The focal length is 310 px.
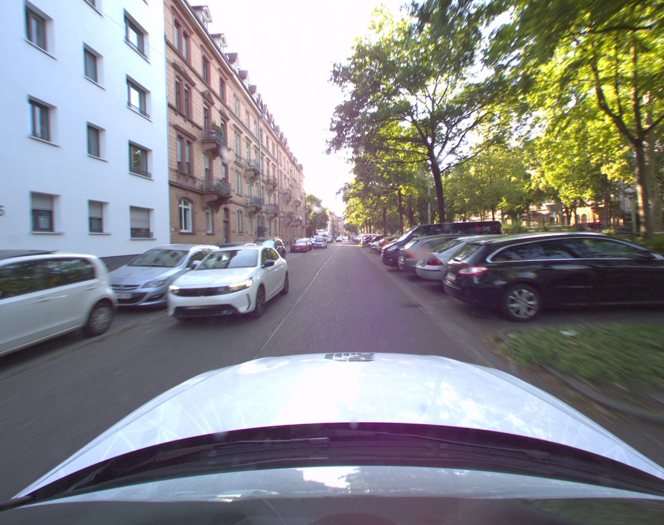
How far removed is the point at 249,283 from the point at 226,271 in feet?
1.81

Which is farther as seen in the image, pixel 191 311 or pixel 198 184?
pixel 198 184

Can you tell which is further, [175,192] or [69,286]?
[175,192]

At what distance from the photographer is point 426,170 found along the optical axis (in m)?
20.8

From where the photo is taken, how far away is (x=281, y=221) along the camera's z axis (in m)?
46.9

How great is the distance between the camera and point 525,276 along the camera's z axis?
5199 millimetres

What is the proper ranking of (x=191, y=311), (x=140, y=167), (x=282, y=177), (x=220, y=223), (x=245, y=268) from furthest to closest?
(x=282, y=177) → (x=220, y=223) → (x=140, y=167) → (x=245, y=268) → (x=191, y=311)

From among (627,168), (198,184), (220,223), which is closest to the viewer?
(198,184)

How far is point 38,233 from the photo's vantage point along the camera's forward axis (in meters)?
10.3

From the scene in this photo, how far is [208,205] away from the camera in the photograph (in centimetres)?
2264

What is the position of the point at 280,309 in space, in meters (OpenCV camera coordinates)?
(-1.13, 0.99, 6.90)

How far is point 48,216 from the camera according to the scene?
10730mm

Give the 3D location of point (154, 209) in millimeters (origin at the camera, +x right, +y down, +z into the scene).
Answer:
(-9067, -2735, 15909)

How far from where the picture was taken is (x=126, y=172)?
45.4 feet

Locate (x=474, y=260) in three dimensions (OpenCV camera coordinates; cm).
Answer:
(256, -4, 539)

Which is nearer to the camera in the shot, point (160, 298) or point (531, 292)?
point (531, 292)

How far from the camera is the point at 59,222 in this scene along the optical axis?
10910 mm

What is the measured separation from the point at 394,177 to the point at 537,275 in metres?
19.7

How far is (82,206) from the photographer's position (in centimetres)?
1165

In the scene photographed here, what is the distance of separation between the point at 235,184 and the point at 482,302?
2612 cm

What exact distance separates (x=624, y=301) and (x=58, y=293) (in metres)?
9.05

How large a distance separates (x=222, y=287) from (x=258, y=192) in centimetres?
3128

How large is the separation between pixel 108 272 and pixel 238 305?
2.58m
